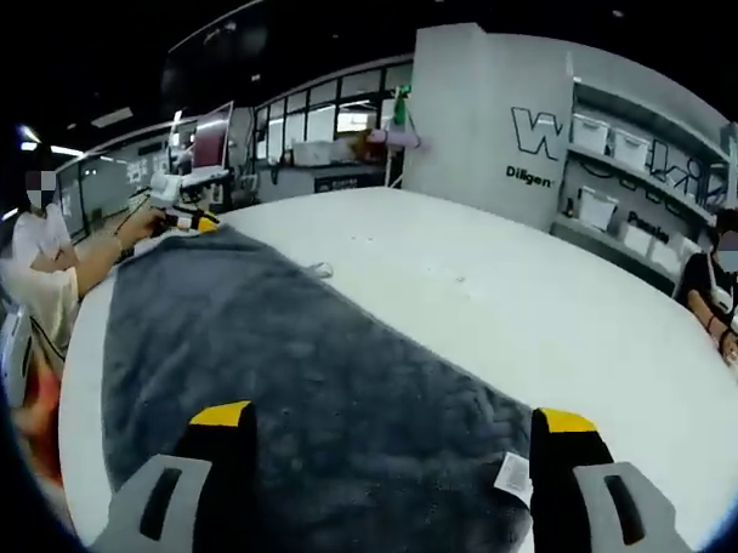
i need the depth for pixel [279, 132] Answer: Approx. 5258 mm
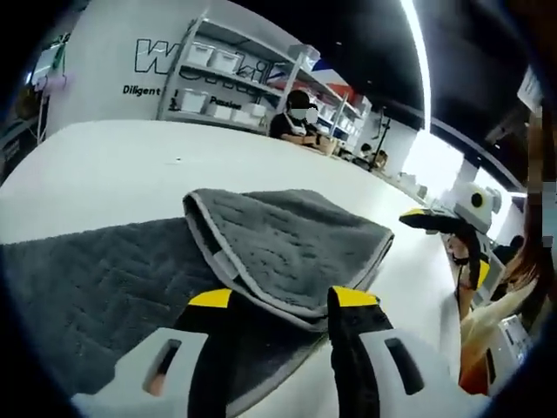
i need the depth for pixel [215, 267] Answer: Approx. 120 mm
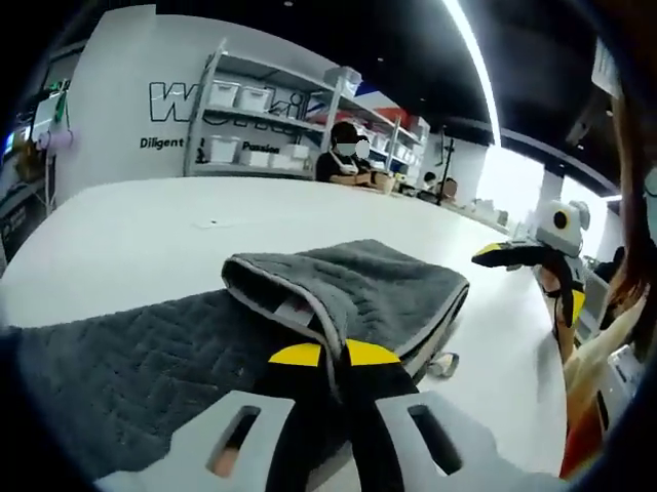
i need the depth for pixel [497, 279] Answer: Approx. 390 mm
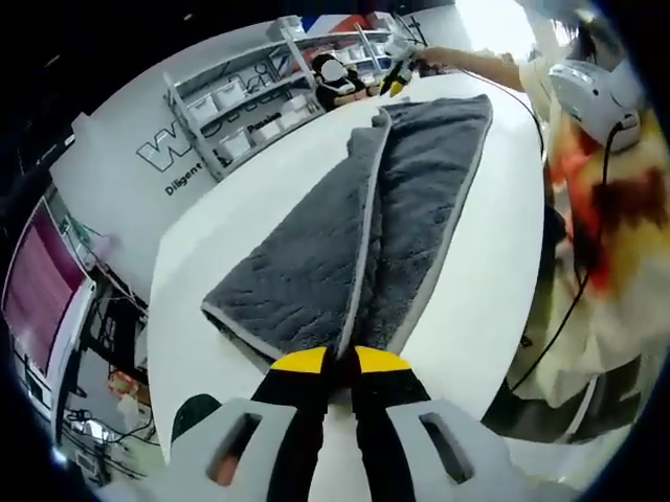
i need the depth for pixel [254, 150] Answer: Approx. 2007 mm
